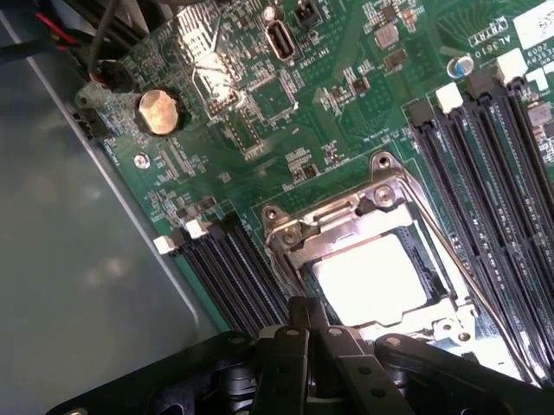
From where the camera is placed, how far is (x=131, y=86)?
15.5cm

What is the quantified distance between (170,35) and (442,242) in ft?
0.49

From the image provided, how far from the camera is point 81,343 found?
0.13 m

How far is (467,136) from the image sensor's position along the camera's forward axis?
0.13 metres

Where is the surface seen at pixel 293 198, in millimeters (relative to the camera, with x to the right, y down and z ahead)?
(8, -6, 158)

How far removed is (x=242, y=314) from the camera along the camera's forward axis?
0.18m

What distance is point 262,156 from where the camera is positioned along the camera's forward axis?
15.5 cm

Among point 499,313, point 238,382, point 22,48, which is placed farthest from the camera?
point 499,313

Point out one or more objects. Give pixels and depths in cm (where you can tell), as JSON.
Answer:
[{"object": "thin wire lever", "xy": [451, 252]}, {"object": "coin battery", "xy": [158, 111], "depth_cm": 15.3}, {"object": "silvery cpu cover", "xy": [339, 232], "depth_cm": 15.1}]

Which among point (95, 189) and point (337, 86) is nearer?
point (337, 86)

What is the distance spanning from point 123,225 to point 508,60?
0.17 m

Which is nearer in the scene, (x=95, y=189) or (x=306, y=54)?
(x=306, y=54)

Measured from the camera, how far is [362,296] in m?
0.16

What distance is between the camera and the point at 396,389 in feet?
0.25

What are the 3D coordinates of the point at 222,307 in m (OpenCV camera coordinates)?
(-0.029, 0.052, 0.183)

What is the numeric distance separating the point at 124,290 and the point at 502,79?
0.554 ft

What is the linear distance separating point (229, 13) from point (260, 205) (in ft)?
0.27

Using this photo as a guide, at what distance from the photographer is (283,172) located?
0.510ft
